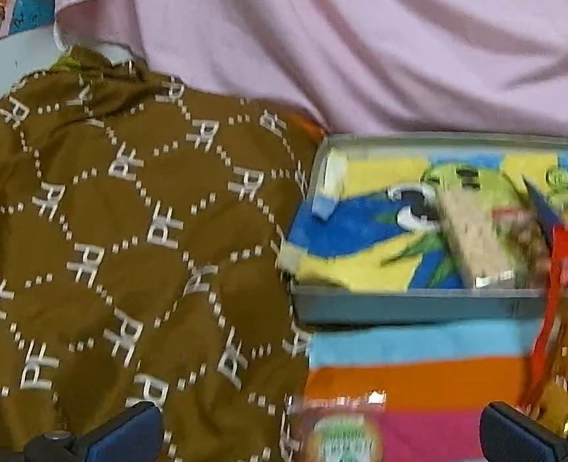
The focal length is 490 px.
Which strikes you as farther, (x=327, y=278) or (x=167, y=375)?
(x=327, y=278)

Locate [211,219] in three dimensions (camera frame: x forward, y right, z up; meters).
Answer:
(0.379, -0.056, 0.009)

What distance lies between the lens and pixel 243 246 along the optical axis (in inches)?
14.16

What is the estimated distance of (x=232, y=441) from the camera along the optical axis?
0.265 metres

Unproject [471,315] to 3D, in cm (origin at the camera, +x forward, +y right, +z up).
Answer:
(33.8, 13.7, -6.0)

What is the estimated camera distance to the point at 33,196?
0.364 meters

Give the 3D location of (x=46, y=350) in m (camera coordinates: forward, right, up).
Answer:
(0.278, -0.151, -0.071)

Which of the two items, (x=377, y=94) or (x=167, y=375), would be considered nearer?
(x=167, y=375)

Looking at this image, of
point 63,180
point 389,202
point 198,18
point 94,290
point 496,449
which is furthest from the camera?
point 198,18

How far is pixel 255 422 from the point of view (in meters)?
0.274

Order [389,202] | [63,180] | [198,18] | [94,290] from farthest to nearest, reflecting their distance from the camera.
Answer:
[198,18] > [389,202] > [63,180] > [94,290]

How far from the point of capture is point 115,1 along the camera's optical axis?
584 mm

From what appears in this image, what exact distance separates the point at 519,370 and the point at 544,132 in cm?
33.7

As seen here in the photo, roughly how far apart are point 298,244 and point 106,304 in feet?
0.503

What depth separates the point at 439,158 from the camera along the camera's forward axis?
52.3 centimetres

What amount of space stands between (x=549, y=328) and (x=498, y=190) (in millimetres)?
213

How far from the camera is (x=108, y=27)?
0.621 m

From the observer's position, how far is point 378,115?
56.5 centimetres

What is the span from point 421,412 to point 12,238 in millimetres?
320

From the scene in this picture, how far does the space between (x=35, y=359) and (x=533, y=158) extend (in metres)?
0.514

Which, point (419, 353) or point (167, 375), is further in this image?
point (419, 353)

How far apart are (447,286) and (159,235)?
23.1 cm

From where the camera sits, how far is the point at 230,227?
1.219 feet
